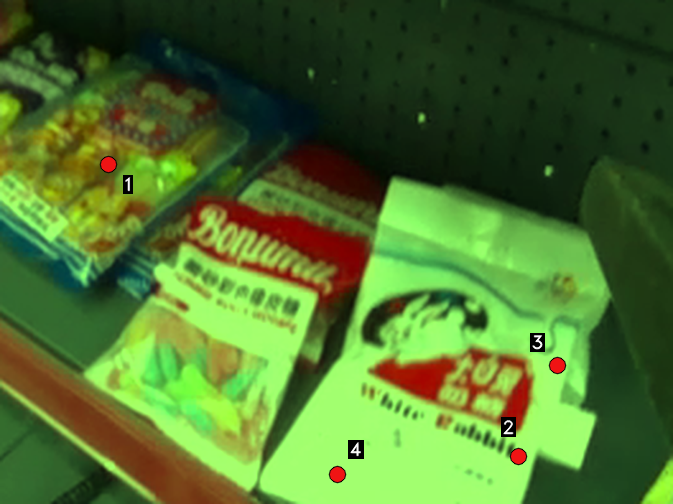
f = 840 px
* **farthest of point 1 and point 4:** Point 1
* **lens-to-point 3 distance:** 0.50 meters
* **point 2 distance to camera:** 0.47 meters
